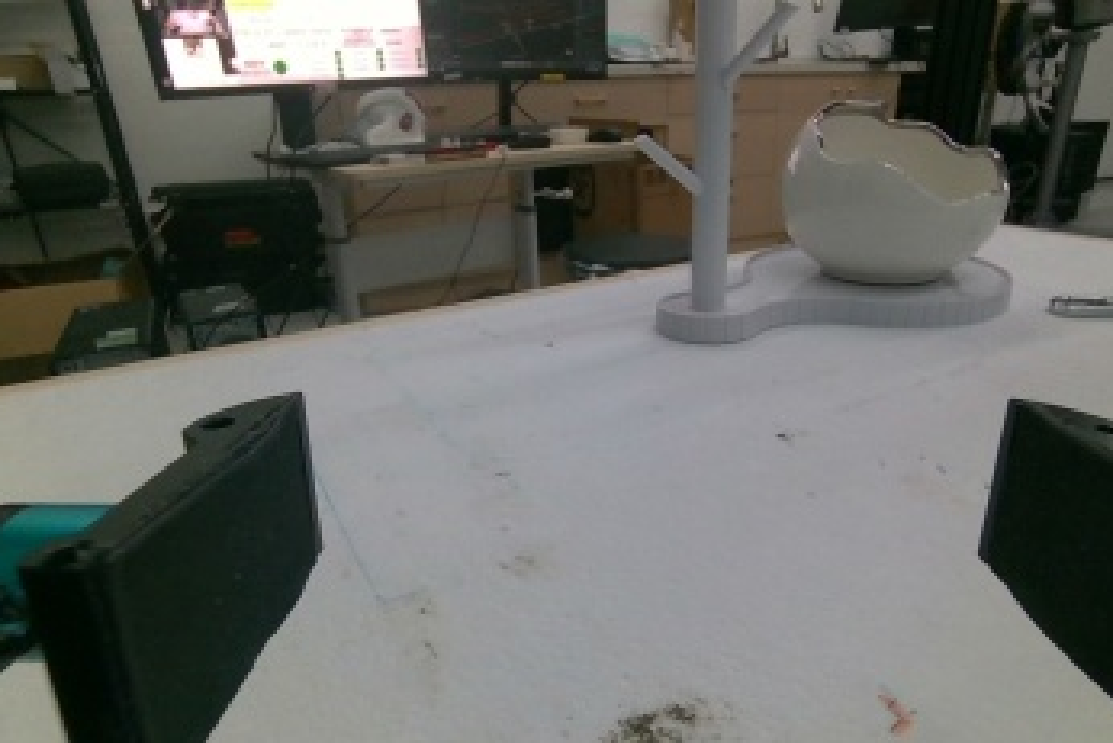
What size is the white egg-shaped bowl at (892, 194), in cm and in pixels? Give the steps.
Real size ≈ 12.5 cm
Edges: (786, 161), (982, 243)
Apparent size = sqrt((982 - 786)^2 + (243 - 161)^2) = 212 px
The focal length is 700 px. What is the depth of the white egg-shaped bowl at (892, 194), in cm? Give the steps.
Distance = focal length * real size / apparent size = 700 * 12.5 / 212 = 41.3 cm
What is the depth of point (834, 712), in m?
0.162
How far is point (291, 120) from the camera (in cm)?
164.3
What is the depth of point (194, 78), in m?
1.427
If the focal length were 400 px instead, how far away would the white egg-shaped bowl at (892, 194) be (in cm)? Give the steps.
Distance = focal length * real size / apparent size = 400 * 12.5 / 212 = 23.6 cm
